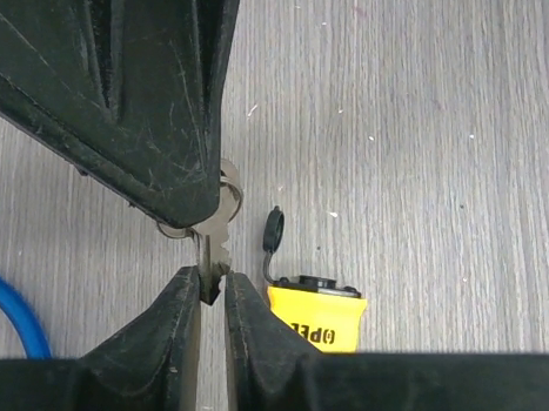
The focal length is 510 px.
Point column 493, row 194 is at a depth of 29.5 cm.
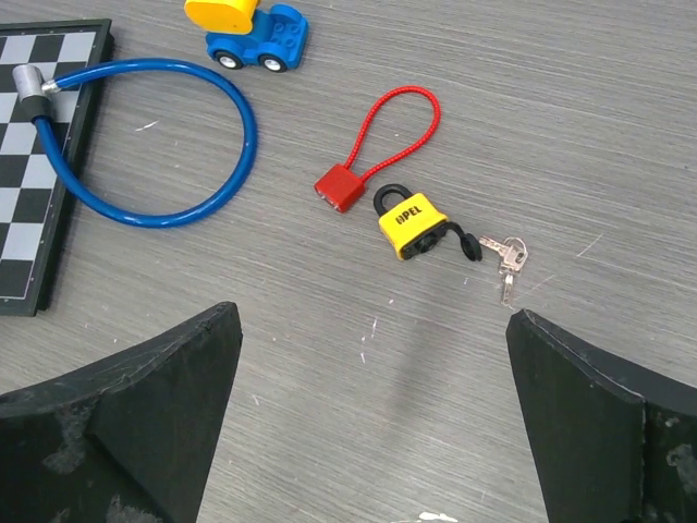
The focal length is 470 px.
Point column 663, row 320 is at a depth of 34.0 cm.
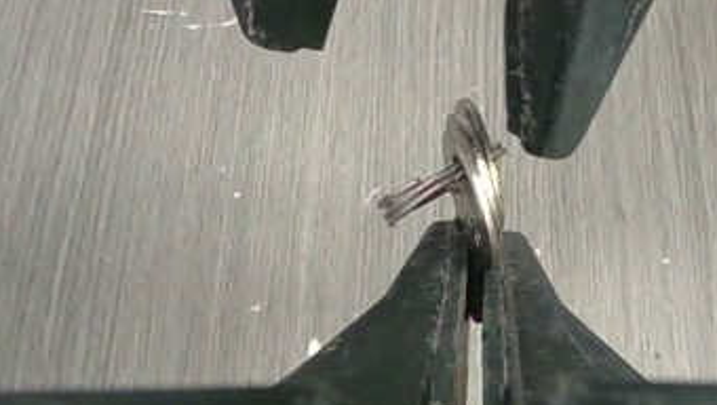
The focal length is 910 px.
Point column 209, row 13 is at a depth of 38.7 cm.
